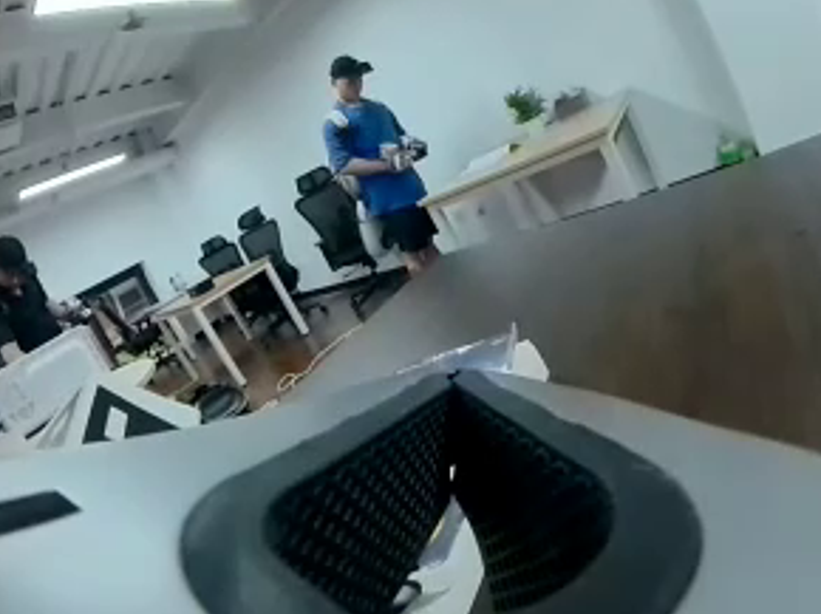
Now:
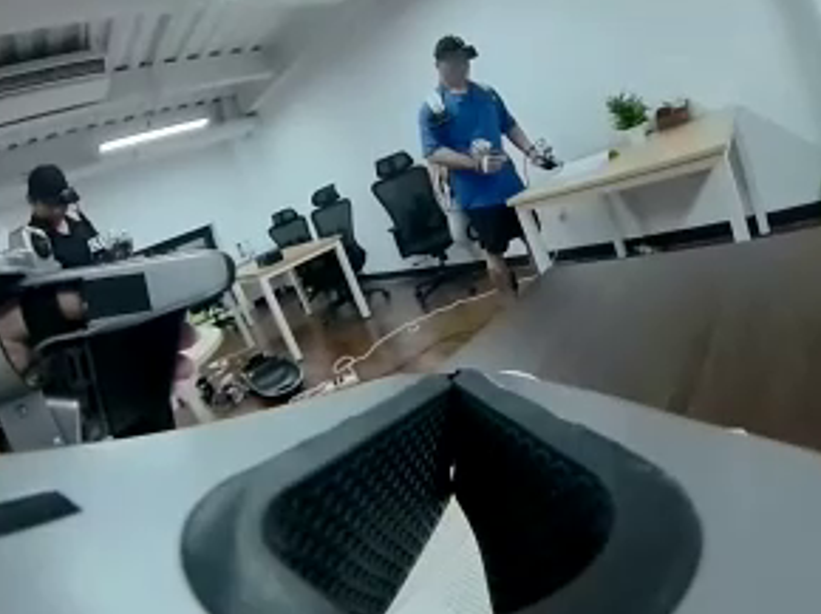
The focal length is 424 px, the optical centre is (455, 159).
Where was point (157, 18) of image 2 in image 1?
[63, 57]
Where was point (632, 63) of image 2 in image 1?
[523, 57]
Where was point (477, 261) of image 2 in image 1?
[401, 266]
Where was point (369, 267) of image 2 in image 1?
[303, 285]
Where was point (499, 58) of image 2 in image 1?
[403, 66]
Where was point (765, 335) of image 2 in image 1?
[578, 288]
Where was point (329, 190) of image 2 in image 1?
[254, 213]
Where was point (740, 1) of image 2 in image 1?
out of view
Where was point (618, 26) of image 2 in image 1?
[511, 26]
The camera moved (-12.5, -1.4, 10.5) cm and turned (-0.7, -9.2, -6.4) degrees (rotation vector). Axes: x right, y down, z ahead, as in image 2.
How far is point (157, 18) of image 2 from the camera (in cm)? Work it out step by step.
In image 1: (63, 57)
Lens distortion: too large to triangulate
Depth by eye ≈ 308.5 cm
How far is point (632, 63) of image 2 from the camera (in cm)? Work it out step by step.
In image 1: (523, 57)
Lens distortion: too large to triangulate
Depth by eye ≈ 243.4 cm
